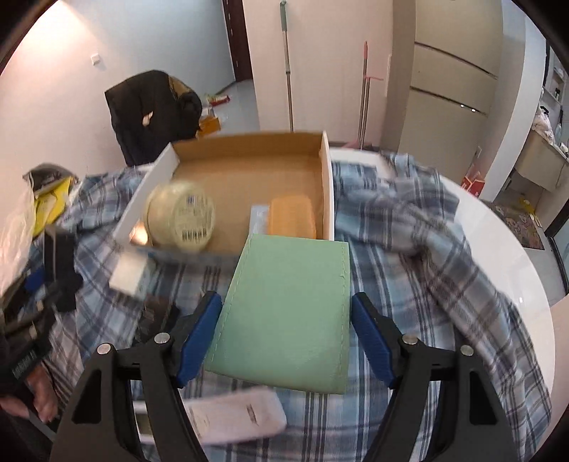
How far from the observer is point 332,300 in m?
0.110

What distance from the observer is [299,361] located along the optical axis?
9.1cm

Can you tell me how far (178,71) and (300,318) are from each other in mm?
3010

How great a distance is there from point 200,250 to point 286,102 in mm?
1497

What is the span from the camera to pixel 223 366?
8.8 centimetres

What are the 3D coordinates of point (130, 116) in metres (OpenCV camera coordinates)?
(-0.963, -0.765, 0.968)

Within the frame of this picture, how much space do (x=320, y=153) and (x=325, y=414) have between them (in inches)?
11.52

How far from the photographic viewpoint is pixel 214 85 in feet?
8.976

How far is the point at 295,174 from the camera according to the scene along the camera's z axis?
0.274m

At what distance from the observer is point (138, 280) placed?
18.5cm

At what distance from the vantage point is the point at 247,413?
0.117 m

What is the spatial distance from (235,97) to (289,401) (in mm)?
3418

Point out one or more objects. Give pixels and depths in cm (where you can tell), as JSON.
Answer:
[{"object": "orange soap bar", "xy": [293, 217], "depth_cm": 19.1}, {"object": "flat green wallet", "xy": [288, 313], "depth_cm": 10.6}, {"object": "round white table", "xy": [505, 235]}, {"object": "clear packet", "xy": [258, 220]}, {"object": "white remote", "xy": [231, 419], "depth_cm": 11.4}, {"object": "blue plaid shirt", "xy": [409, 256], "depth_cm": 19.7}]

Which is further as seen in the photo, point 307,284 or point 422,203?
point 422,203

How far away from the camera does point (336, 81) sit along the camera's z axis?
1.139m

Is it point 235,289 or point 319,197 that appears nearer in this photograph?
point 235,289

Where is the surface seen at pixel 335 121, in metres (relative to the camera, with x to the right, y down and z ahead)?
(0.379, -0.836, 1.388)
